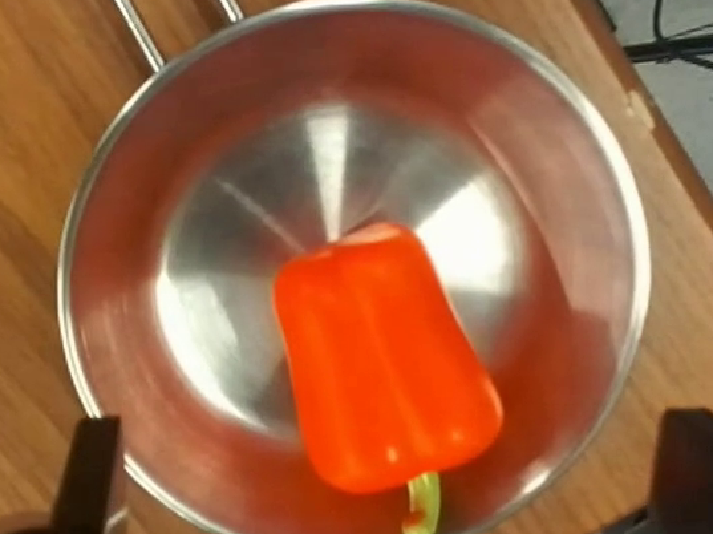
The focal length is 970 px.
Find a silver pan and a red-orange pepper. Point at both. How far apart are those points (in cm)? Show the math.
Silver pan: pixel (121, 303), depth ~ 25.1 cm
Red-orange pepper: pixel (387, 363), depth ~ 22.1 cm
Difference in the image plane ~ 6.5 cm
Depth difference = 25.1 - 22.1 = 3.0 cm
Distance = sqrt(difference in the image plane**2 + depth difference**2) = sqrt(6.5**2 + 3.0**2) = 7.2 cm
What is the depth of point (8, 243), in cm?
26.3
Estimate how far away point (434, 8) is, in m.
0.210
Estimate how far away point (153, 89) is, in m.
0.218
